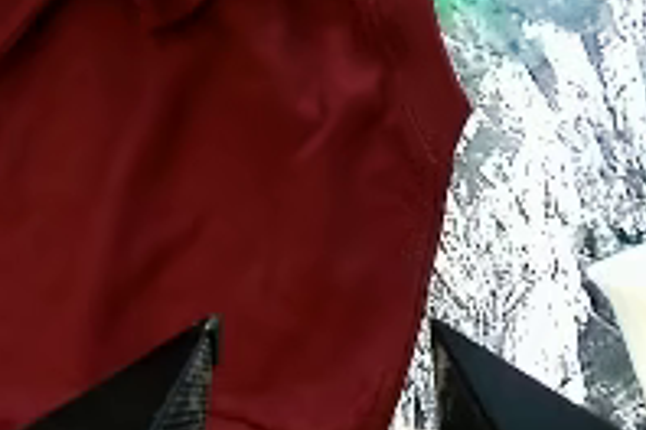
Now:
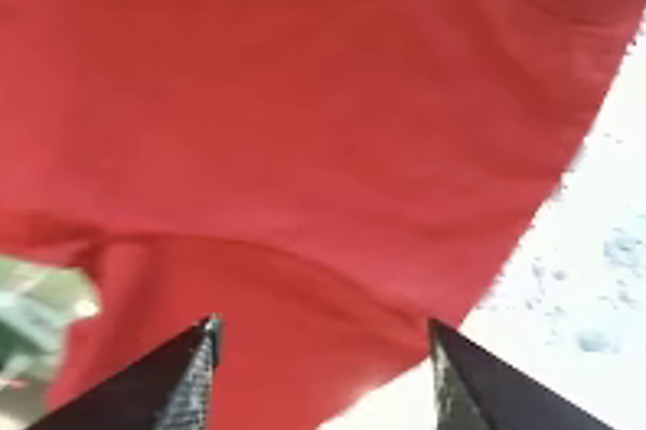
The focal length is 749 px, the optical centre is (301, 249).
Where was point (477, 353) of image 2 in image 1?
on the gripper
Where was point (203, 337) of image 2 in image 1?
on the gripper
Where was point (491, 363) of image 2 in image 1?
on the gripper
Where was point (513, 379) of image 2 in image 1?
on the gripper
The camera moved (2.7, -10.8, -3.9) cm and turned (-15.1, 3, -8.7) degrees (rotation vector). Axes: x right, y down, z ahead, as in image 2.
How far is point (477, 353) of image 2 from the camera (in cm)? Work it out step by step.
In image 1: it moves with the camera, so can't triangulate
Estimated depth ≈ 14.5 cm
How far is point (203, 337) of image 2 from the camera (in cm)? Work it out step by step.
In image 1: it moves with the camera, so can't triangulate
Estimated depth ≈ 15.2 cm
